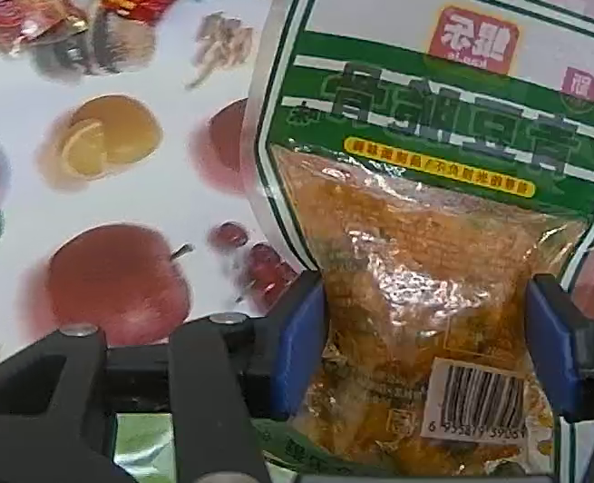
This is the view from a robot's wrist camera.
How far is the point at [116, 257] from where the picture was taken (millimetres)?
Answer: 398
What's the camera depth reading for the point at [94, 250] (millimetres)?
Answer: 397
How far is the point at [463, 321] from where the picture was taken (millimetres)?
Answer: 147
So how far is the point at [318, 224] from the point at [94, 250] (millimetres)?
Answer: 271
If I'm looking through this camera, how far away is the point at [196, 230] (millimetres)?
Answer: 421
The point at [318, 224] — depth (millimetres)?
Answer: 158
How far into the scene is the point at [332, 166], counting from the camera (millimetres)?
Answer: 163
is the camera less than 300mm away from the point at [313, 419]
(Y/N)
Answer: Y
